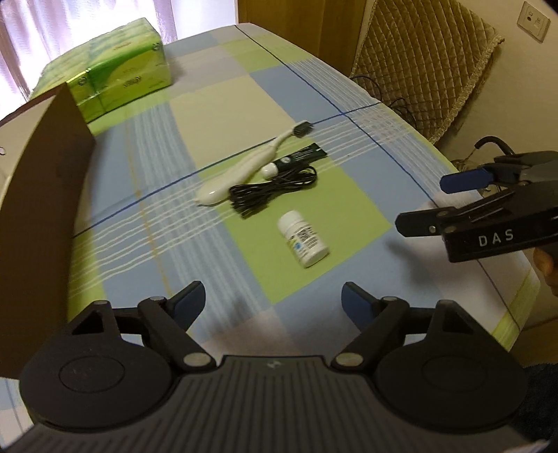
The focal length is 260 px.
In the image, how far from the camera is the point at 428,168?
305 mm

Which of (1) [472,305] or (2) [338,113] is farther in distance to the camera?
(2) [338,113]

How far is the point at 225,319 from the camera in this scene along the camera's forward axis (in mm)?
211

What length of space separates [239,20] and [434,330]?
747 mm

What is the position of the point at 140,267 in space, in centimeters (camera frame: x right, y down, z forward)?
(-13.3, 4.2, 23.0)

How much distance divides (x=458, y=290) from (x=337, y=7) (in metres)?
0.875

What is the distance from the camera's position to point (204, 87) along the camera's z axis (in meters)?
0.372

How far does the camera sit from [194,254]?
0.240m

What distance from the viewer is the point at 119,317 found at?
8.1 centimetres

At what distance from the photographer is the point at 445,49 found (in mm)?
480

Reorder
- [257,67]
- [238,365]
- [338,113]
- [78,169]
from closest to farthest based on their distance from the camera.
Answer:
[238,365] → [78,169] → [338,113] → [257,67]

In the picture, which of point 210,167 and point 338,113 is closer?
point 210,167

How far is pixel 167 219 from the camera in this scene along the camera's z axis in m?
0.257

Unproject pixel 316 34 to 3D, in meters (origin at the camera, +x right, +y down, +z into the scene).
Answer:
(0.134, -0.620, 0.681)

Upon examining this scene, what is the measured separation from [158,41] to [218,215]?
0.305 metres

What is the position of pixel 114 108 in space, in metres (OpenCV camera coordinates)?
(-0.276, -0.198, 0.355)

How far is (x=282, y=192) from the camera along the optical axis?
276 millimetres

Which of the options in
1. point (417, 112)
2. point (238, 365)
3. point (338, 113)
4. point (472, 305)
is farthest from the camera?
point (417, 112)

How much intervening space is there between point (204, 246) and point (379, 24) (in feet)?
2.819

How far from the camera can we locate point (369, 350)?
6.3 cm

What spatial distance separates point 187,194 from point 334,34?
0.823 m

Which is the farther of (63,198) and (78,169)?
(78,169)

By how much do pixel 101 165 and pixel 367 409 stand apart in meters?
0.379
